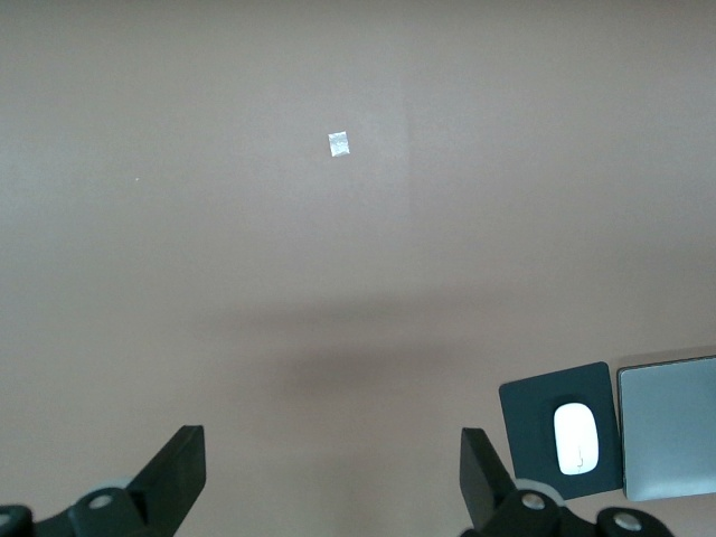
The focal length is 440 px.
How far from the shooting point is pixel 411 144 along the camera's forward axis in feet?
1.909

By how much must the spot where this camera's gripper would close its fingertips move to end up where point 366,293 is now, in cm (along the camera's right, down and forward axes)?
(1.7, -3.4, 44.8)

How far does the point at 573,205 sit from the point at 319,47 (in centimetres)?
40.1

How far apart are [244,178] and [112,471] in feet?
1.605

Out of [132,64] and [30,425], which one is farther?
[30,425]

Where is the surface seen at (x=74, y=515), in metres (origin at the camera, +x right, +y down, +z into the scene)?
(-0.067, 0.056, 0.100)

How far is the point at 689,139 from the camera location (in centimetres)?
57.8

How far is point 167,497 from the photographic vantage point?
0.400 feet

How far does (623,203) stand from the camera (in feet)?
1.941

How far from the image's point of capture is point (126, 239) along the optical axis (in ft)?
1.977

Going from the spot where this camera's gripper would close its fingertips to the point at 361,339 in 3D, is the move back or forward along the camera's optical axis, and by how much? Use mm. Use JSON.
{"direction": "forward", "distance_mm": 458}

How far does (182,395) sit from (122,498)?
0.581m

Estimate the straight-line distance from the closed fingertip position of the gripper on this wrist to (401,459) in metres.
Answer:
0.536

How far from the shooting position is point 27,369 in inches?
24.85

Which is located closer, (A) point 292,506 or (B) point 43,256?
(B) point 43,256

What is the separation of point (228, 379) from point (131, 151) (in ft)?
1.133

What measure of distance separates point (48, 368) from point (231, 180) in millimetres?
390

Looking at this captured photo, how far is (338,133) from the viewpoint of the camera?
0.580 meters

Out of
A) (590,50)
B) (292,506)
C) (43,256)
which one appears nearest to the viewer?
(590,50)

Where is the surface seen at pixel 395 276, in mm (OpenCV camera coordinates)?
(47, 5, 609)

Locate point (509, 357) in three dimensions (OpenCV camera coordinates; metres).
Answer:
(0.214, 0.121, 0.625)

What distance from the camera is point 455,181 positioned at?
589 mm

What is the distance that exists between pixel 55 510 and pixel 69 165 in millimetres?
527

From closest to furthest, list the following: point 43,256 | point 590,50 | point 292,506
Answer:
point 590,50
point 43,256
point 292,506

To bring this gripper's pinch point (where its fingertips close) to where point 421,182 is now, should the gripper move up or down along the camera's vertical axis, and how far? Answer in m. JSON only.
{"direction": "up", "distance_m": 0.185}

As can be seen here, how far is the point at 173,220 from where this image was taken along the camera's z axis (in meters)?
0.598
